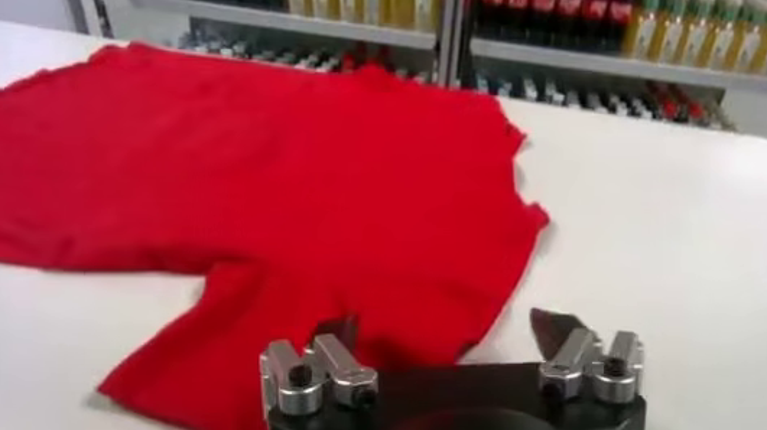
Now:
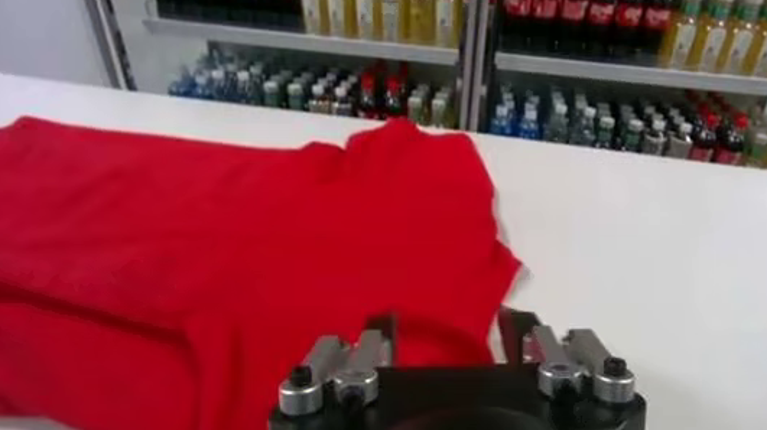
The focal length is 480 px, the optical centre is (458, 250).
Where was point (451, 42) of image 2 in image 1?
[429, 27]
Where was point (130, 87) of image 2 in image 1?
hidden
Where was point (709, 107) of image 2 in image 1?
[669, 98]
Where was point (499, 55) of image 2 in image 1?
[474, 41]
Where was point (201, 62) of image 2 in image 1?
[184, 39]
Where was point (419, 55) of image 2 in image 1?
[399, 39]
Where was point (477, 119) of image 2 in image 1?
hidden
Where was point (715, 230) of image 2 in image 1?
[647, 165]
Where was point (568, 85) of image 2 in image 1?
[539, 74]
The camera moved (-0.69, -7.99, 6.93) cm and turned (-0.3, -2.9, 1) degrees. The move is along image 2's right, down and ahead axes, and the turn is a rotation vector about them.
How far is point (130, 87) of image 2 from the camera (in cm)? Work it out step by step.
Same point in image 1: hidden, so can't triangulate
Depth by eye: about 133.9 cm
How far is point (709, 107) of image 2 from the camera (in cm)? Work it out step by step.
Same point in image 1: (669, 98)
Lens distortion: small
With the camera's turn undone = (669, 98) rotated by (0.3, 2.9, -1) degrees = (696, 88)
Disparity in y = 88 - 107 = -19 px
Pixels from centre = 88 - 250 = -162 px
Depth = (focal length * move down - pixels from centre * move ahead) / disparity = (480 * (-7.99) - (-162) * 6.93) / (-19) = (-3835.2 - (-1122.66)) / (-19) = -2712.54 / (-19) = 142.8 cm
